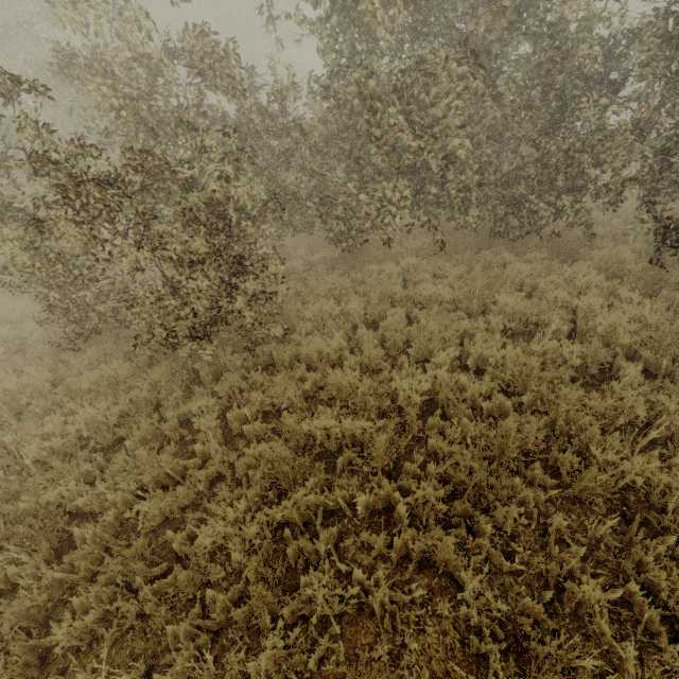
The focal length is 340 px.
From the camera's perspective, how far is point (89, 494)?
14.0 ft

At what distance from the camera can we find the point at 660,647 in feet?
9.18

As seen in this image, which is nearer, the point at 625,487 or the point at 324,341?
the point at 625,487

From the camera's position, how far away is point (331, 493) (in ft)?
12.6

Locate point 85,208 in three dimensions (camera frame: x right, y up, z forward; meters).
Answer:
(-2.97, 1.53, 3.97)

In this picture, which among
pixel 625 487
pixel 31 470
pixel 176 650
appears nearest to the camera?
pixel 176 650

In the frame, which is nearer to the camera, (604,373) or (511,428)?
(511,428)

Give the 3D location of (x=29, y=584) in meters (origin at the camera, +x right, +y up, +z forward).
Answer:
(-3.22, -2.54, 3.52)

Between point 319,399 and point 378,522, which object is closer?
point 378,522

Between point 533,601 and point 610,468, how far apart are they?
1614 millimetres

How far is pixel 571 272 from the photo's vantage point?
680cm

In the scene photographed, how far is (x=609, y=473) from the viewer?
3473mm

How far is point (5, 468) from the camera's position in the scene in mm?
4992

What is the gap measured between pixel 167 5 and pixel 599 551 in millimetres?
27772

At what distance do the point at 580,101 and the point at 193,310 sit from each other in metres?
7.63

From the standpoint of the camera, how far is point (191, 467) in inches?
176

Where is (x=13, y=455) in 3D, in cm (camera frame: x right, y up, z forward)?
(-502, -179, 522)

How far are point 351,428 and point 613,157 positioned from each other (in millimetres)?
7167

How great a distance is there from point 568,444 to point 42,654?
600 cm

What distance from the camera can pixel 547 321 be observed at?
6.24m

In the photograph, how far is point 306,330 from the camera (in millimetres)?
6648

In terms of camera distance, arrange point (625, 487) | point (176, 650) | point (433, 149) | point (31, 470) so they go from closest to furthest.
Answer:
point (176, 650), point (625, 487), point (31, 470), point (433, 149)

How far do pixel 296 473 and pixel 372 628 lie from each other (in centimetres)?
164
